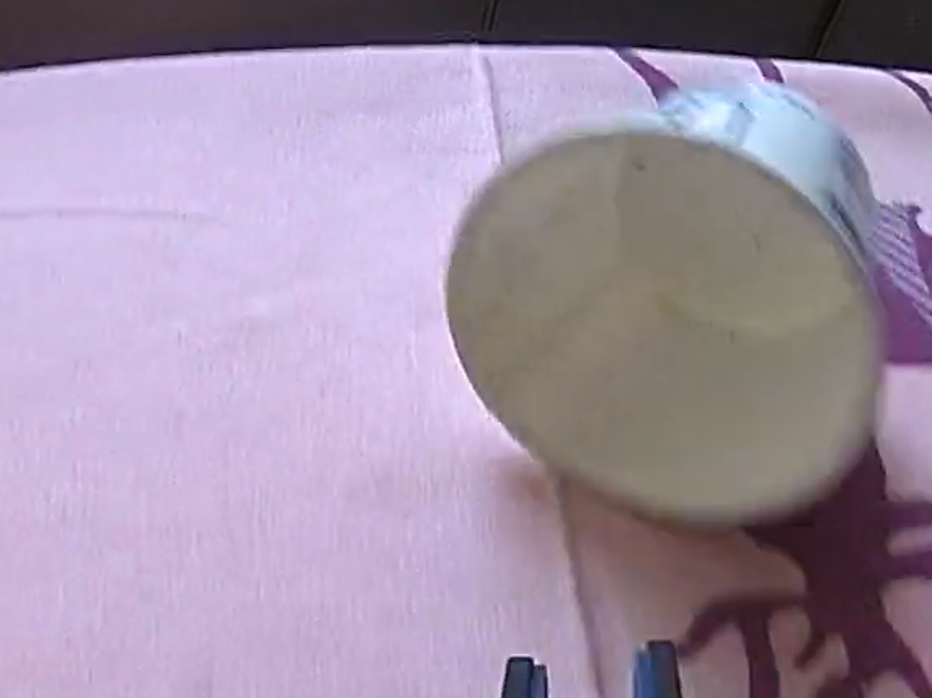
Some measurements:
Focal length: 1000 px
Query: Quick one: the white paper cup wider than 20cm?
Result: No.
Query: Should the white paper cup be slid right or left to be centred horizontally, assuming the camera doesn't move?
Result: left
